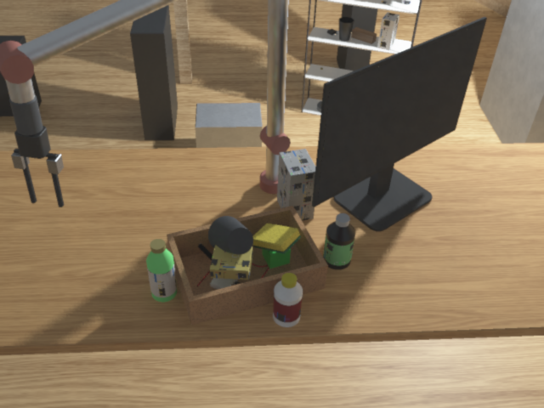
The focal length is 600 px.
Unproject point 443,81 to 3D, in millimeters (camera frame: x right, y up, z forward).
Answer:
(404, 290, 1408)

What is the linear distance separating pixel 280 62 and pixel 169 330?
617 mm

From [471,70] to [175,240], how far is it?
32.58 inches

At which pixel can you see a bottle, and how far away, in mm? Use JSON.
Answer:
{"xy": [339, 243], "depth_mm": 1297}

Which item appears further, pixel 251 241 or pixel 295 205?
pixel 295 205

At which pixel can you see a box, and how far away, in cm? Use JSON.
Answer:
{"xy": [297, 182], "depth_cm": 138.0}

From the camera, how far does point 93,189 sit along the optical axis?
1.538m

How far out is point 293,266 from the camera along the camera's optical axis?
4.441 feet

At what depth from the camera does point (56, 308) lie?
4.098 ft

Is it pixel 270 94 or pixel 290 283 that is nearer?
pixel 290 283

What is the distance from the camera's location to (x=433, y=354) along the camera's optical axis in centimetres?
224.6

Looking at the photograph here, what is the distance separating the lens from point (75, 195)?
4.974ft

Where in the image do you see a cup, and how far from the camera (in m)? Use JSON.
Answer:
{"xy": [230, 235], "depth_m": 1.227}

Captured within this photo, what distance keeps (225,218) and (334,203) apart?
33.8 cm

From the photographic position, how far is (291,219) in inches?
54.97

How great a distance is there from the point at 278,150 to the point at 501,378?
4.376 ft

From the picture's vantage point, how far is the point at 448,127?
1.553m

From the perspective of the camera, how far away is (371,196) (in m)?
1.531

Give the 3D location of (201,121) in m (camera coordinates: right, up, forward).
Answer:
(-0.347, 0.401, 2.921)
